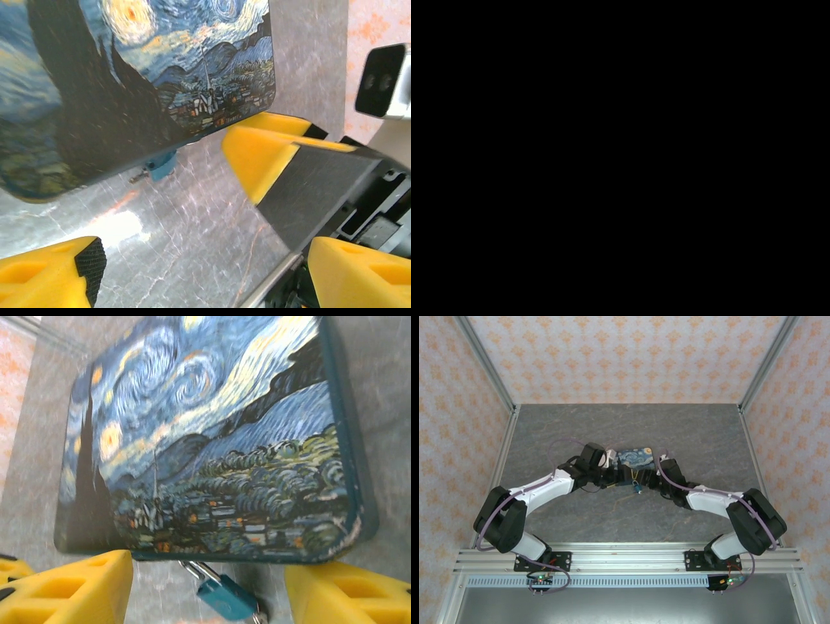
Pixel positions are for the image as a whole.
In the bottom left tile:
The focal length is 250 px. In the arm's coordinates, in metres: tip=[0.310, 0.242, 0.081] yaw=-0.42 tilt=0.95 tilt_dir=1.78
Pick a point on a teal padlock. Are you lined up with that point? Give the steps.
Teal padlock: at (222, 598)
Spot straight below the gripper: (209, 562)
Offset right in the picture ~ -0.024 m (measured in the arm's xy plane; from this camera angle, the point appears right of the landing spot)
Offset up in the picture ~ -0.023 m
Picture right, in the arm's axes = (cos(yaw), sin(yaw)) = (cos(-0.42), sin(-0.42)) = (0.913, -0.408)
Picture up, in the arm's axes = (-sin(yaw), cos(yaw)) = (0.408, 0.913)
Move = offset right * picture right + offset up * picture up = -0.024 * (0.913, -0.408) + (-0.023) * (0.408, 0.913) = (-0.031, -0.011) m
Target = tip + move = (0.310, 0.242) + (-0.031, -0.011) = (0.279, 0.231) m
Length of the move = sqrt((-0.031)**2 + (-0.011)**2) = 0.033 m
Lined up (within 0.02 m)? 0.033 >= 0.02, so no
